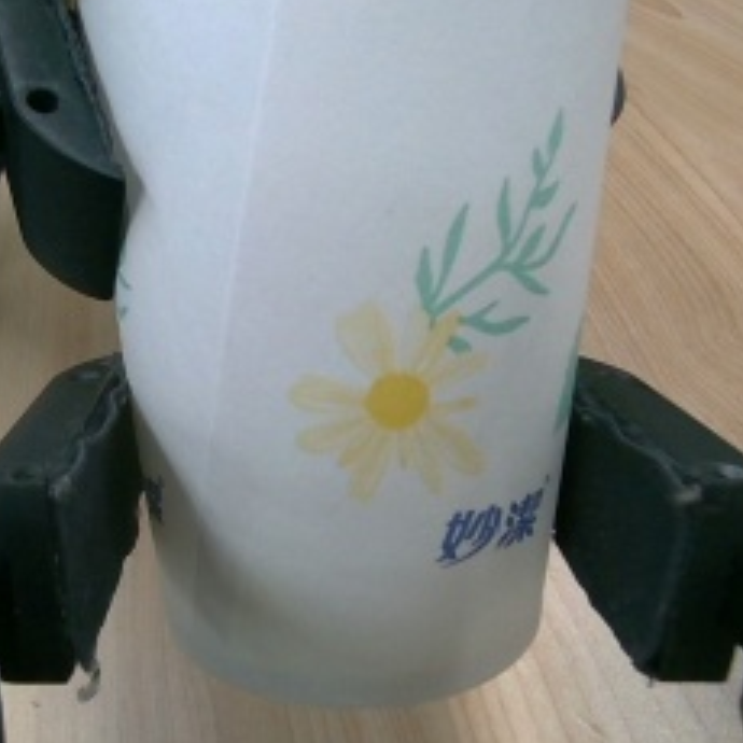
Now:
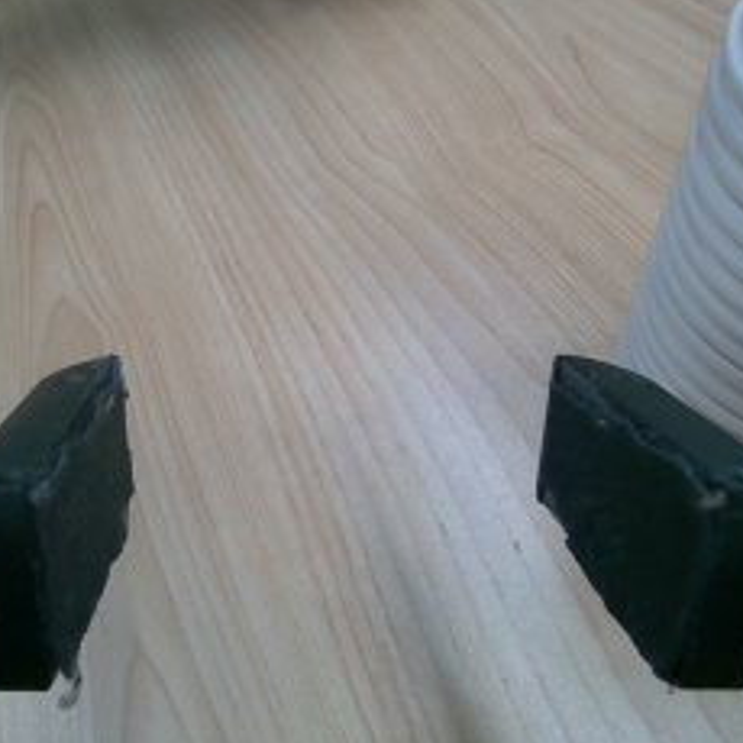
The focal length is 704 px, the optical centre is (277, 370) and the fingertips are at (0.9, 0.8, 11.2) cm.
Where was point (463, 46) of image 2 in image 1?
[656, 211]
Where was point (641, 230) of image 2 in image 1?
out of view
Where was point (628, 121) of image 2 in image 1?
out of view
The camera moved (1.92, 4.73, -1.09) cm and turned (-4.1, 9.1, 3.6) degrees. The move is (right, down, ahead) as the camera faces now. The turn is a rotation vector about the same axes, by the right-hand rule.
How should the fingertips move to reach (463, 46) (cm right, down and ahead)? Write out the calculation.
In image 1: (656, 211)
Lens distortion: small
With the camera's turn undone = (656, 211) rotated by (4.1, -9.1, -3.6) degrees = (516, 151)
Disparity in y = 151 - 46 = 105 px
Pixels from centre = 151 - 370 = -219 px
Depth = (focal length * move down - pixels from centre * move ahead) / disparity = (704 * 4.73 - (-219) * (-1.09)) / 105 = (3329.92 - 238.71) / 105 = 3091.21 / 105 = 29.4 cm
Right of the camera = (x - centre x) * depth / focal length = (463 - 277) * 29.4 / 704 = 7.8 cm
Down from the camera = (y - centre y) * depth / focal length = (46 - 370) * 29.4 / 704 = -13.5 cm
Offset = (right, down, depth) - fingertips = (7.8, -13.5, 29.4) - (0.9, 0.8, 11.2) = (6.9, -14.3, 18.2) cm
Between the fingers? no
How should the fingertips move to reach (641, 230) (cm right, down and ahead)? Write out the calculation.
In image 1: out of view, so can't triangulate
Depth ~ 21.8 cm
Right of the camera = (x - centre x) * depth / focal length = (641 - 277) * 21.8 / 704 = 11.3 cm
Down from the camera = (y - centre y) * depth / focal length = (230 - 370) * 21.8 / 704 = -4.3 cm
Offset = (right, down, depth) - fingertips = (11.3, -4.3, 21.8) - (0.9, 0.8, 11.2) = (10.4, -5.1, 10.6) cm
Between the fingers? no
